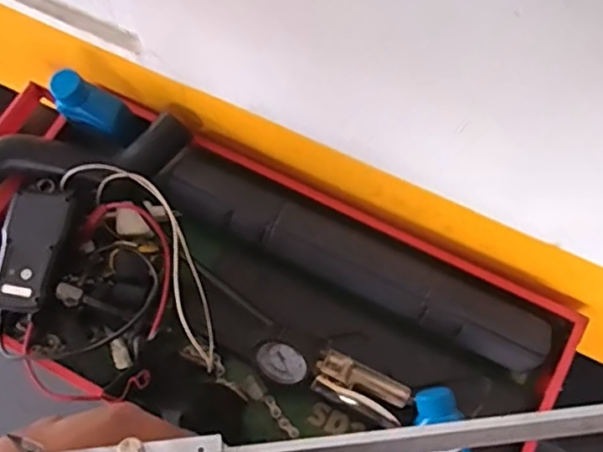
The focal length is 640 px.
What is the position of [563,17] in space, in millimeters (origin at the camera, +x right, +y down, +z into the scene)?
(216, -171, 554)

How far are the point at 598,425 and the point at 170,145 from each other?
644 millimetres

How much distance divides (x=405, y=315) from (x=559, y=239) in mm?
187

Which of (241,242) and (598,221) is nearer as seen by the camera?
(598,221)

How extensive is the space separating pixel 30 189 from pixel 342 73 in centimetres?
41.2

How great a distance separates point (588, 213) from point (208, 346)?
1.434ft

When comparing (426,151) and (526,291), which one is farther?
(526,291)

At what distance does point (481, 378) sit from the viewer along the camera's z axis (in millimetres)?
733

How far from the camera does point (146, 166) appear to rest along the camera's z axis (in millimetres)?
803

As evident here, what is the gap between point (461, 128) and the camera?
0.634m

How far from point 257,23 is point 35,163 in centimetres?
34.5

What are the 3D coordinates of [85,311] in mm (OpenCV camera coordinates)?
(-259, 104, 754)

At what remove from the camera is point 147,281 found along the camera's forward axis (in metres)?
0.775

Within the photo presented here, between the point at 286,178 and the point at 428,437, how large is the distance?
57.2 centimetres

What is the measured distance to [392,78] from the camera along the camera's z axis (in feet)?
2.095

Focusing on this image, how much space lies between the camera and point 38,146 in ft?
2.620

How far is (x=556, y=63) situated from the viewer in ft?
1.875

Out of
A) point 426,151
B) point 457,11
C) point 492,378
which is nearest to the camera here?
point 457,11

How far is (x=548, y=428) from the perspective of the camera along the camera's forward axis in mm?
252

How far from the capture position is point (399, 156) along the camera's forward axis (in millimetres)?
684

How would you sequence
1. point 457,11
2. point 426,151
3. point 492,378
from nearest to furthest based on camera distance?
point 457,11 → point 426,151 → point 492,378

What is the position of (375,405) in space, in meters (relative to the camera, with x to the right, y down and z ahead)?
(0.082, 0.199, 0.692)
